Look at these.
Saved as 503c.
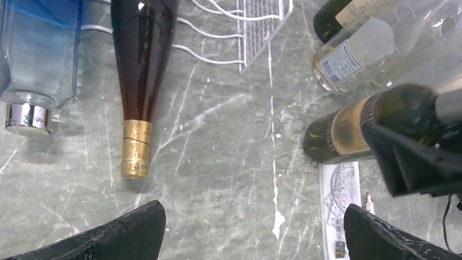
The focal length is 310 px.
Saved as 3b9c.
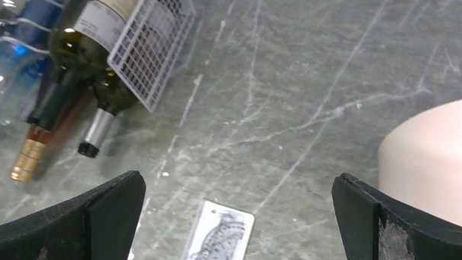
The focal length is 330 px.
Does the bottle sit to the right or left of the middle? Left.
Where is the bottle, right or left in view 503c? Right.
